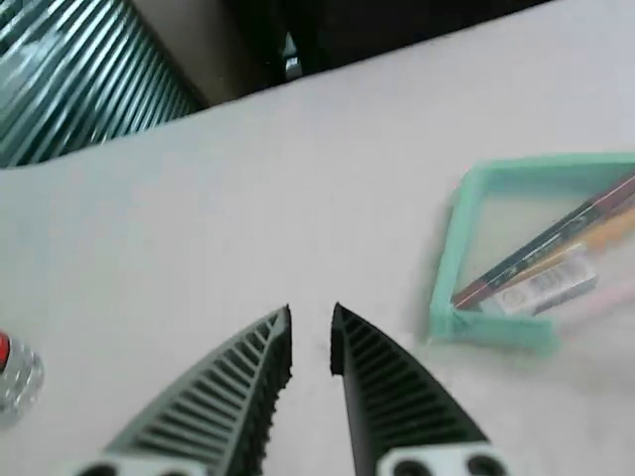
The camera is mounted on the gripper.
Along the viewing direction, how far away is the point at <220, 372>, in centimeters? Looks like 10.1 centimeters.
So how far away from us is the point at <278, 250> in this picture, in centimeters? I'd say 33.5 centimeters.
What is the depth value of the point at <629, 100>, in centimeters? Maybe 28.9 centimeters.
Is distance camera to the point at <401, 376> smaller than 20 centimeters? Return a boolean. True
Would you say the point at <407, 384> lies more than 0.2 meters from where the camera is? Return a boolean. False
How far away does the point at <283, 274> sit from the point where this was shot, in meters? About 0.319 meters.
